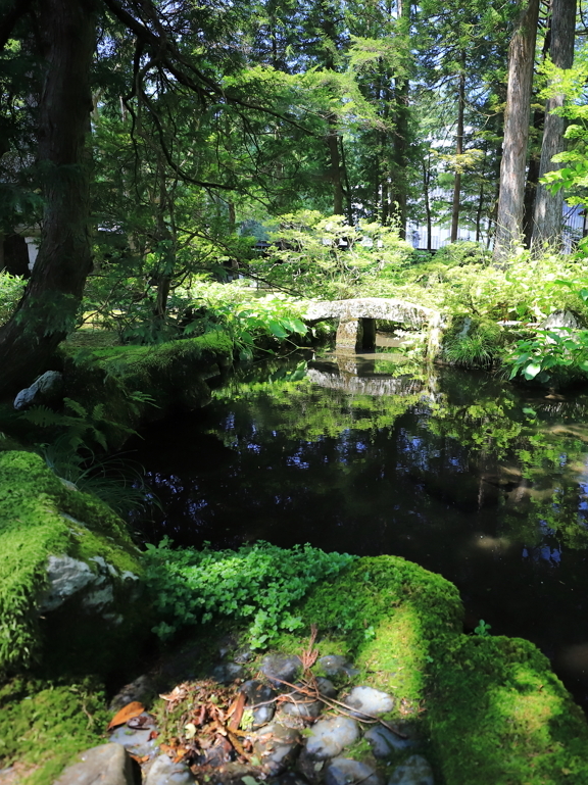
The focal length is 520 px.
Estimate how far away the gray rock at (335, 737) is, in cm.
172.1
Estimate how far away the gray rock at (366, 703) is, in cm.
186.1
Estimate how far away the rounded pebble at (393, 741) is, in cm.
171.2
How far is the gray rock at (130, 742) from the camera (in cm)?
169.2
